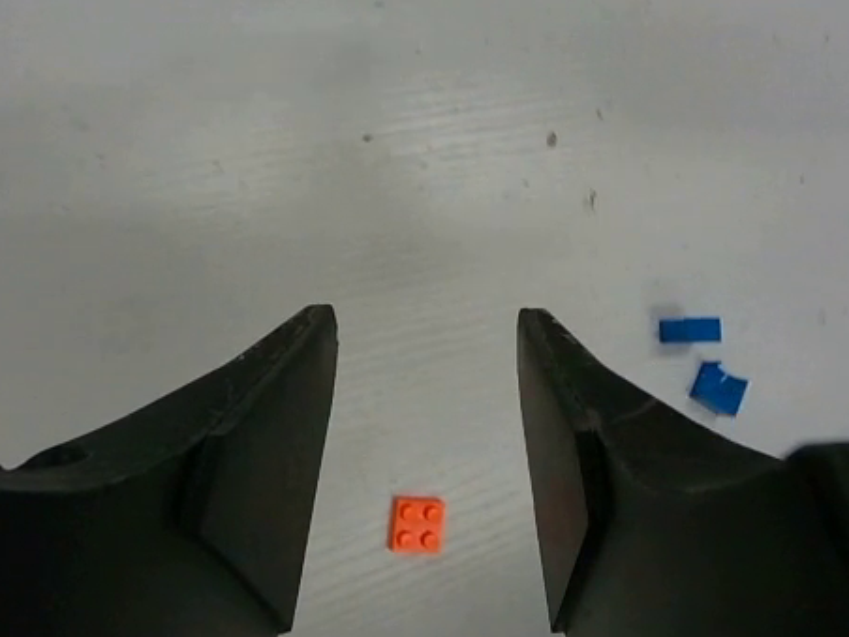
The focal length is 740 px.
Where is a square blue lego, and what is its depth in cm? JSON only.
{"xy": [716, 391], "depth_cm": 27.7}
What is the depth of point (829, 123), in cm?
33.0
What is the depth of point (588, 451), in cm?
7.9
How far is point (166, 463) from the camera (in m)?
0.071
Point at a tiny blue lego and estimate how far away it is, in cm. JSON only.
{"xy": [675, 327], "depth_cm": 27.4}
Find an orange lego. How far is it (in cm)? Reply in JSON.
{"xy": [416, 525], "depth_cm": 23.1}
